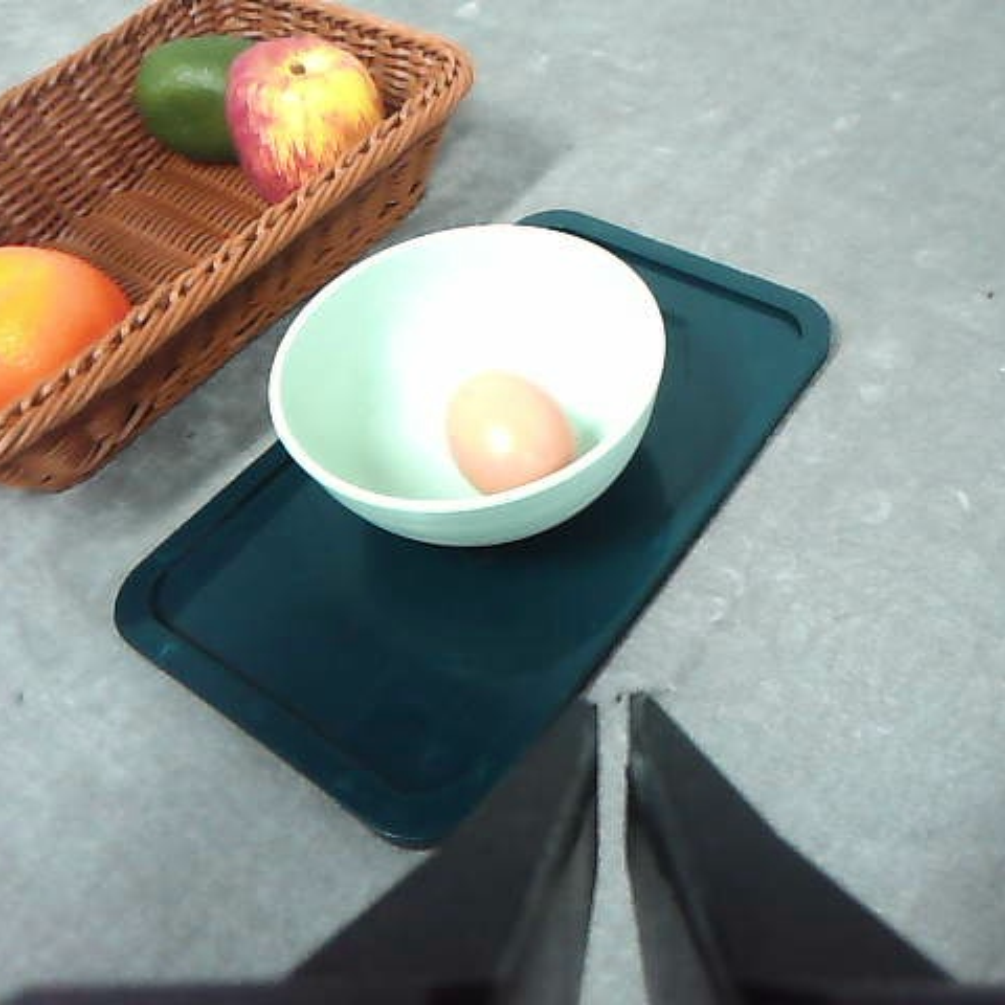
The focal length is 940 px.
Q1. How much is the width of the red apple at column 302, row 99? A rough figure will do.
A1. 6 cm

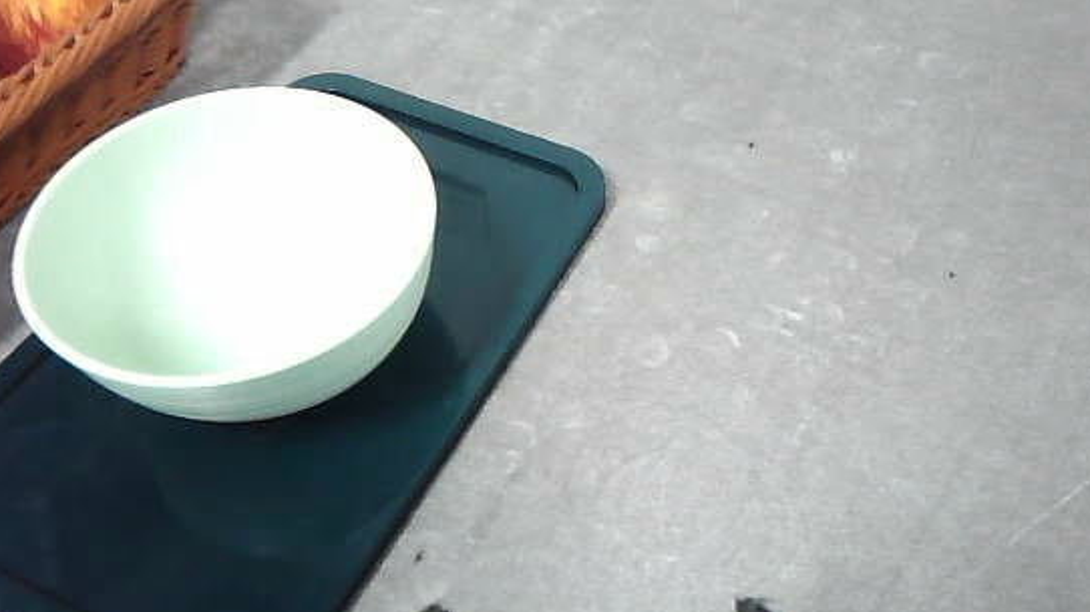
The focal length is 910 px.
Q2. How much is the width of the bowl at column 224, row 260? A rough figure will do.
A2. 13 cm

